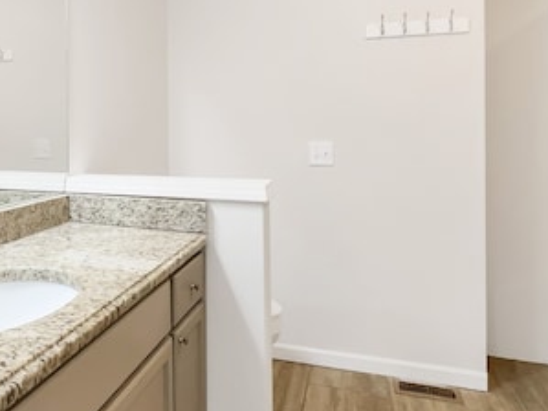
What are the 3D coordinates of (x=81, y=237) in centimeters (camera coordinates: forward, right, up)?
(153, -64, -10)

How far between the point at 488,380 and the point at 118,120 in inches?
85.8

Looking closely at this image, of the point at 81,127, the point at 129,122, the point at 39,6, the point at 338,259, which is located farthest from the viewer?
the point at 338,259

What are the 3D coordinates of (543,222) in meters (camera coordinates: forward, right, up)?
(2.91, 1.34, -0.05)

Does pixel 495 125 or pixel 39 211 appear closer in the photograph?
pixel 39 211

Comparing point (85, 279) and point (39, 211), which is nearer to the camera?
point (85, 279)

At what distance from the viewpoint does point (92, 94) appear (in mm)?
1953

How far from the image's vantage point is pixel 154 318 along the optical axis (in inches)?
49.9

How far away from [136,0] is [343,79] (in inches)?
45.7

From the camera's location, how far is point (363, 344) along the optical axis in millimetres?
2760

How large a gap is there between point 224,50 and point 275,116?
0.48m

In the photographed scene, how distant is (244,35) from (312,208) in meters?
1.02

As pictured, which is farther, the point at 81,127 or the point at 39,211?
the point at 81,127

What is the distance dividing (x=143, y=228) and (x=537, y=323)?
2274 millimetres

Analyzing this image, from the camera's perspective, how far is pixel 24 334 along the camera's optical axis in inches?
33.1

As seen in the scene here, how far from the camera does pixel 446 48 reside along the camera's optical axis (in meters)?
2.47

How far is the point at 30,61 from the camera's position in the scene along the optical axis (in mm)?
1550

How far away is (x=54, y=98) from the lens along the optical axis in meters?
1.69

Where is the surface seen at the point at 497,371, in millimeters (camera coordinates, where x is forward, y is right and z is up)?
(2882, 1065, -796)

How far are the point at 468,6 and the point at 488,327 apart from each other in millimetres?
1707

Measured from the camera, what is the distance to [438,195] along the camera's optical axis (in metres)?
2.60

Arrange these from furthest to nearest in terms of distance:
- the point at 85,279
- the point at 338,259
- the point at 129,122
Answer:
1. the point at 338,259
2. the point at 129,122
3. the point at 85,279

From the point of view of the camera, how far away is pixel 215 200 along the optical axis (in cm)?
161
